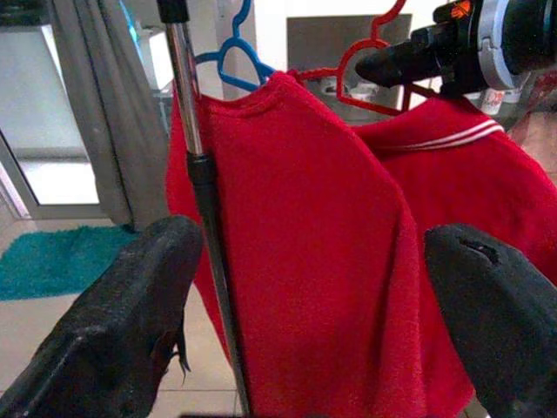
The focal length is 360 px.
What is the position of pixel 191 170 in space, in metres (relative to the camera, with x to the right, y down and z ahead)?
(-0.082, -0.034, 0.316)

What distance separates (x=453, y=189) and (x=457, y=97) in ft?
0.21

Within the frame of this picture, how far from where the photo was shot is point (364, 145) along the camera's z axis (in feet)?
0.84

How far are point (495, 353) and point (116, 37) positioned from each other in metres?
1.04

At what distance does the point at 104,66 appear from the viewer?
901mm

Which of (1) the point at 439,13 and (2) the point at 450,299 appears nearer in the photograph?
(2) the point at 450,299

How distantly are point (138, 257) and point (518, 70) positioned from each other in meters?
0.23

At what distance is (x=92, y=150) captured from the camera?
997 mm

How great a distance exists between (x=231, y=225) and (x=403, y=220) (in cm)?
17.8

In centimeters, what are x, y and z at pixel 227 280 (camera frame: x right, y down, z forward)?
(-6.3, 8.3, 40.7)

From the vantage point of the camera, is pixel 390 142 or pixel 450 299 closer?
pixel 450 299

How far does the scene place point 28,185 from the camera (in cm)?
124.6

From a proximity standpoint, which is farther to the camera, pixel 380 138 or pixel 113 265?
pixel 380 138

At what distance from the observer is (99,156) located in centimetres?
100.8

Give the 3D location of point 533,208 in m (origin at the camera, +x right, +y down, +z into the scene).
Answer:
(0.163, 0.000, 0.230)

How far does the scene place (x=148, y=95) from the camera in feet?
3.14

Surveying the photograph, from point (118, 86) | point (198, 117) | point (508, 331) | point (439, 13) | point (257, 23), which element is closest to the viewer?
point (508, 331)

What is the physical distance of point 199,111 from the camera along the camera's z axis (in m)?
0.30

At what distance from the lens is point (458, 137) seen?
243 millimetres

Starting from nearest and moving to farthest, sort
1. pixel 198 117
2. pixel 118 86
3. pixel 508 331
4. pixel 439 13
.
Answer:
pixel 508 331 → pixel 439 13 → pixel 198 117 → pixel 118 86

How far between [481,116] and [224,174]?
0.21m

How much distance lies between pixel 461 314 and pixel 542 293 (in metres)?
0.02

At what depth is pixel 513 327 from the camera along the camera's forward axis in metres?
0.07
